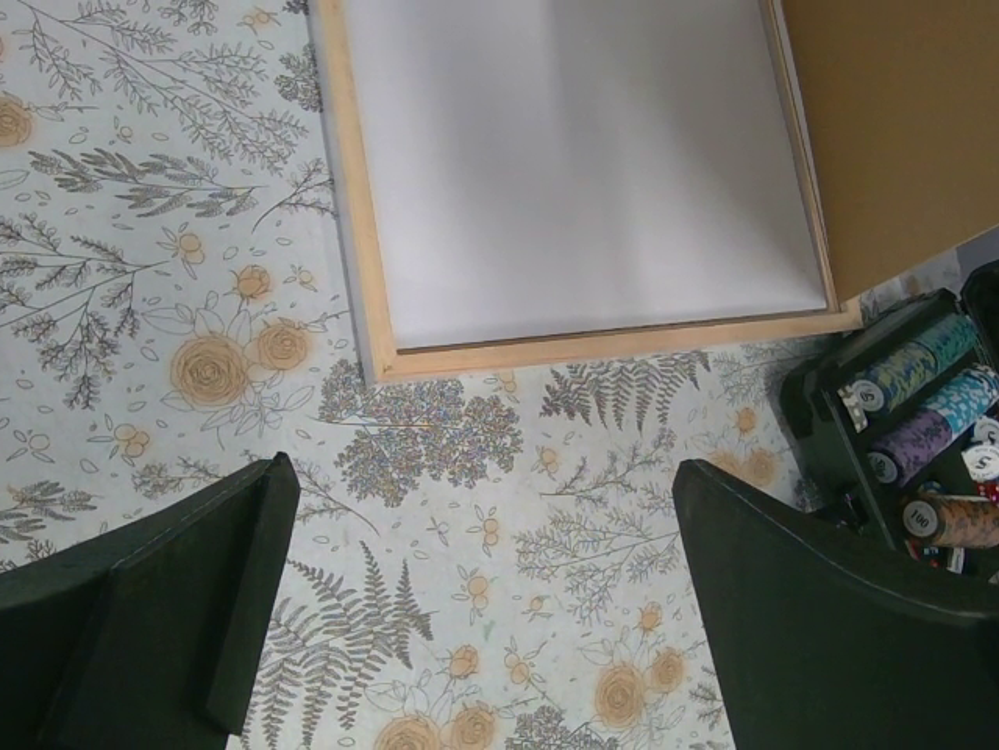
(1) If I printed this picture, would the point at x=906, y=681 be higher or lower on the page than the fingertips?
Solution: lower
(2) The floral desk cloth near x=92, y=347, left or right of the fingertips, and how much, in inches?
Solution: 7.9 inches to the left
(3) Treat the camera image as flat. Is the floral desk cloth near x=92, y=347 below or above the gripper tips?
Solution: above
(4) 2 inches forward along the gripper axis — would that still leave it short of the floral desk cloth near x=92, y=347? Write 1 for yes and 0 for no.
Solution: 1
